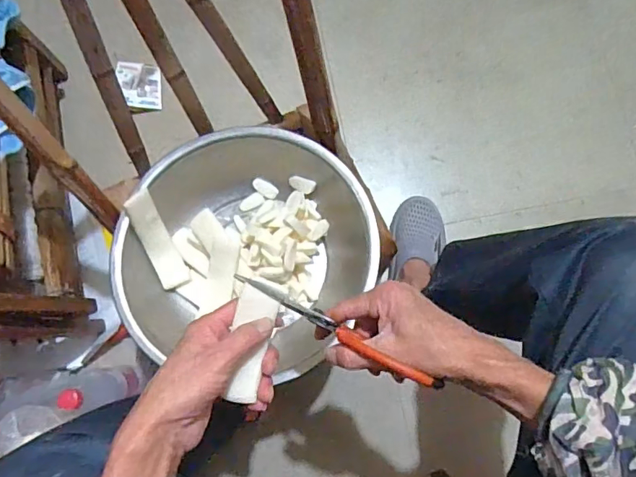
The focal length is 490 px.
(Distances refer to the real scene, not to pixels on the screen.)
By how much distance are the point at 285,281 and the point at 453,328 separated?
30.4 centimetres

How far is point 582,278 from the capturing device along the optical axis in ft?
1.478

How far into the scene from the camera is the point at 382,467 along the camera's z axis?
0.908 m

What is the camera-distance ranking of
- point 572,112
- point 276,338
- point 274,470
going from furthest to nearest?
1. point 572,112
2. point 274,470
3. point 276,338

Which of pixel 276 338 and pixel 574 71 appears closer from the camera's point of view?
pixel 276 338

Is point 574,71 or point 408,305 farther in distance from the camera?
point 574,71

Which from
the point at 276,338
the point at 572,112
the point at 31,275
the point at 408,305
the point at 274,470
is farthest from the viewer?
the point at 572,112

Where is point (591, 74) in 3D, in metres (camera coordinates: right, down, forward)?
(0.586, -0.351, 1.036)

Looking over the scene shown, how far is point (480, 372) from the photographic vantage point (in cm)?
38.5

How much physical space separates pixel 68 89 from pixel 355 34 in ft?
2.039

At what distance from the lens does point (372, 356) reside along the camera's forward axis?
0.416 metres

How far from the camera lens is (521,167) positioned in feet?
3.300

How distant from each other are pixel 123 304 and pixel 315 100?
1.171 ft

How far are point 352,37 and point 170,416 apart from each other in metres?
0.905

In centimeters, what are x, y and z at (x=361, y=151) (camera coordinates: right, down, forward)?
(8.9, -17.8, 100.2)

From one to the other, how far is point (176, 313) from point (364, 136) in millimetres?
532

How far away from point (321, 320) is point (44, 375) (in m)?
0.712

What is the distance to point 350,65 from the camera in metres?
1.049

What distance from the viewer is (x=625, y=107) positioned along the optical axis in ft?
3.287

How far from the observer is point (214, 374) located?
0.411 m

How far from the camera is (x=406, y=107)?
3.391ft

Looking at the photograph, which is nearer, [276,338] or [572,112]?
[276,338]

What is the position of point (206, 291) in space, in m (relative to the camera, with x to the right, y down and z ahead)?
(-0.154, 0.074, 0.691)
